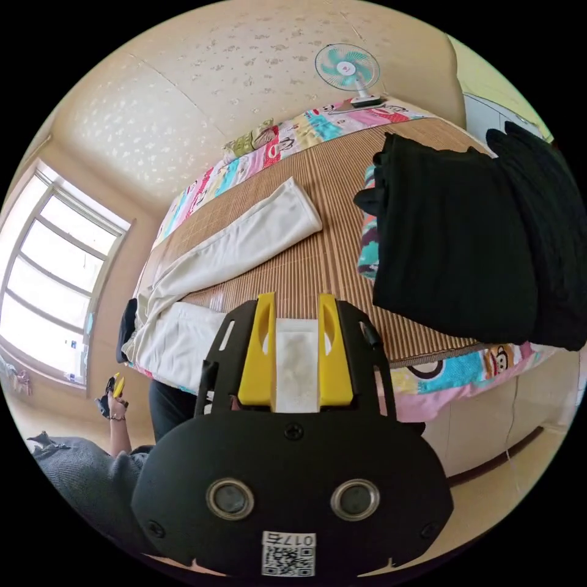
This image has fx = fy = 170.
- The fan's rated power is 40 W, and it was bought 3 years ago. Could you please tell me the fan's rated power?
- The fan's rated power is 40 W.
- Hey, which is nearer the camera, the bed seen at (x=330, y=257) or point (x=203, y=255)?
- the bed seen at (x=330, y=257)
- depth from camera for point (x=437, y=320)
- Roughly 16.4 centimeters.
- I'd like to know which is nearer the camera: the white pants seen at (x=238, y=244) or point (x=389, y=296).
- Point (x=389, y=296) is in front.
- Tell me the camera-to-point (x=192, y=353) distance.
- I'd estimate 41.4 centimeters.
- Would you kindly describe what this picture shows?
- A fisheye view shows a black gripper with yellow fingers holding white fabric beside a bed with white and black clothing on it, with a fan at the far side and a window to the left.
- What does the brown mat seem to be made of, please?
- Bamboo or similar slats
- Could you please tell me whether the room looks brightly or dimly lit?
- Brightly lit
